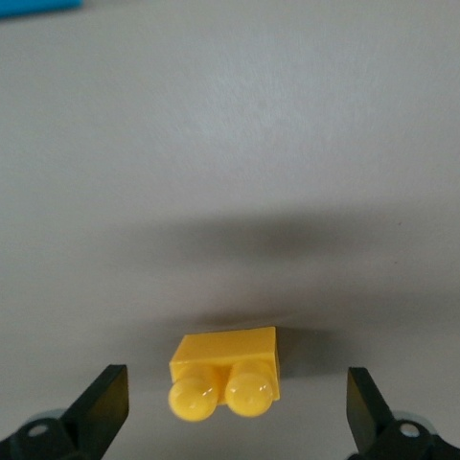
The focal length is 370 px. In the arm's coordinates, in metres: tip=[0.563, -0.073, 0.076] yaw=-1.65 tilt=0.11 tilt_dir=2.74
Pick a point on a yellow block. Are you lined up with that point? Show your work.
Yellow block: at (228, 368)
Spot straight below the gripper: (251, 304)
Gap right in the picture ≈ -0.013 m
Gap up in the picture ≈ -0.028 m
Picture right, in the arm's axes = (cos(yaw), sin(yaw)) = (cos(-1.65), sin(-1.65)) = (-0.079, -0.997)
Picture up, in the arm's axes = (-sin(yaw), cos(yaw)) = (0.997, -0.079)
Move = gap right × picture right + gap up × picture up = -0.013 × (-0.079, -0.997) + (-0.028) × (0.997, -0.079) = (-0.027, 0.015) m
New position = tip + move = (0.563, -0.073) + (-0.027, 0.015) = (0.536, -0.058) m
Length of the move = √((-0.027)² + 0.015²) = 0.031 m
Lined up (within 0.02 m)? 0.031 ≥ 0.02, so no
